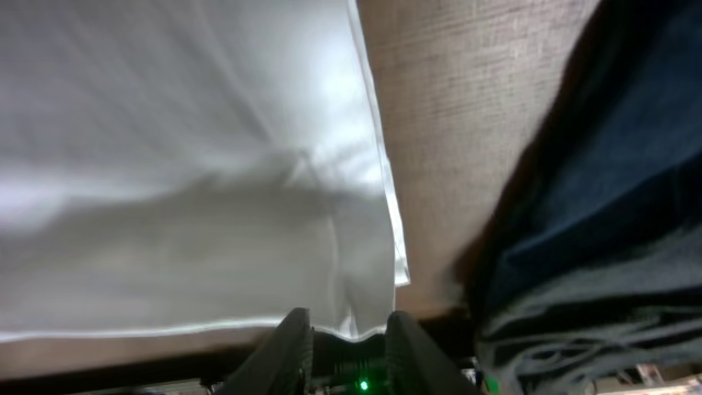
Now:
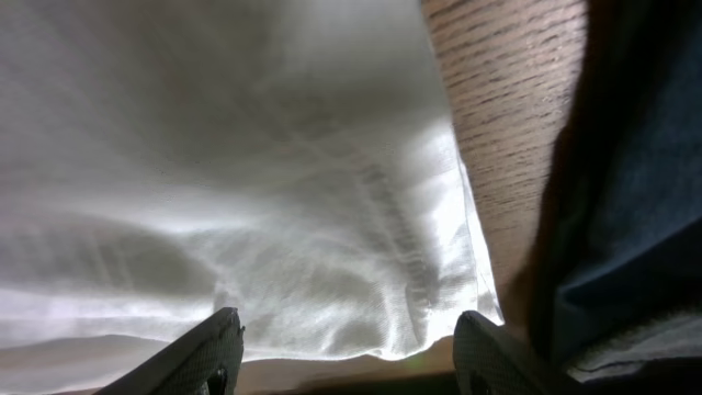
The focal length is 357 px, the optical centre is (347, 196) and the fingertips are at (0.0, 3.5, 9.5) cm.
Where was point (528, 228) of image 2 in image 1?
[490, 207]
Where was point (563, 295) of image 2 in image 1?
[505, 257]
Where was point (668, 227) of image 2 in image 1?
[582, 214]
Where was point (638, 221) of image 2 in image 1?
[568, 208]
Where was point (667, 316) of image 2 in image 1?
[570, 271]
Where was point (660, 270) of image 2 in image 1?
[572, 241]
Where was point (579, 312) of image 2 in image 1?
[514, 270]
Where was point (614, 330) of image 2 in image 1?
[536, 281]
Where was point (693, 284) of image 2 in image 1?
[588, 251]
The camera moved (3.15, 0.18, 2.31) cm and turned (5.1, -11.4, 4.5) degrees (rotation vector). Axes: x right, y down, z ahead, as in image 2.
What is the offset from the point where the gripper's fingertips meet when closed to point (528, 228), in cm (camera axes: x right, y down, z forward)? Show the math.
Match in image 1: (490, 207)
Lens distortion: small
With the camera's turn undone = (490, 207) rotated by (-5.1, 11.4, -4.5) degrees = (584, 226)
Parallax in x = 584 - 528 = 56 px
Pixels from centre = 584 - 347 = 237 px
Depth = (focal length · move right - pixels from centre · move ahead) / parallax = (357 · 3.15 - 237 · 2.31) / 56 = (1124.55 - 547.47) / 56 = 577.08 / 56 = 10.3 cm
Right of the camera = (x - centre x) · depth / focal length = (528 - 347) · 10.3 / 357 = 5.2 cm
Down from the camera = (y - centre y) · depth / focal length = (228 - 196) · 10.3 / 357 = 0.9 cm
From the fingertips = (right, down, depth) - fingertips = (5.2, 0.9, 10.3) - (0.0, 3.5, 9.5) = (5.2, -2.6, 0.8) cm
Between the fingers? no
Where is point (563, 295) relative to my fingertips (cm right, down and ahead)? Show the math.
Match in image 1: (505, 257)
Lens distortion: small
With the camera's turn undone = (505, 257) rotated by (-5.1, 11.4, -4.5) degrees = (610, 282)
Parallax in x = 610 - 563 = 47 px
Pixels from centre = 610 - 347 = 263 px
Depth = (focal length · move right - pixels from centre · move ahead) / parallax = (357 · 3.15 - 263 · 2.31) / 47 = (1124.55 - 607.53) / 47 = 517.02 / 47 = 11.0 cm
Right of the camera = (x - centre x) · depth / focal length = (563 - 347) · 11.0 / 357 = 6.7 cm
Down from the camera = (y - centre y) · depth / focal length = (295 - 196) · 11.0 / 357 = 3.1 cm
From the fingertips = (right, down, depth) - fingertips = (6.7, 3.1, 11.0) - (0.0, 3.5, 9.5) = (6.7, -0.4, 1.5) cm
Between the fingers? no
